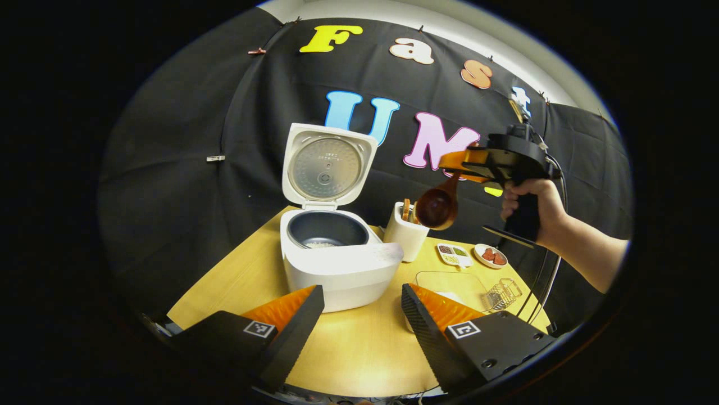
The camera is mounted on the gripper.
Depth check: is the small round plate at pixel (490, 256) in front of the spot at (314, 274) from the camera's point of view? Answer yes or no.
No
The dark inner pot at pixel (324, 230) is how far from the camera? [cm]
Roughly 52.4 cm from the viewpoint.
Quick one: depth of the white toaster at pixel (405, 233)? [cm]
I'd estimate 54.5 cm.
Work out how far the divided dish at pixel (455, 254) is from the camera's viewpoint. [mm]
About 671 mm.
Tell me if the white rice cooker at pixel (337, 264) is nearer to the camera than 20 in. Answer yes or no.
Yes
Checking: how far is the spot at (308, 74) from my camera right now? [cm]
Roughly 60.9 cm from the viewpoint.
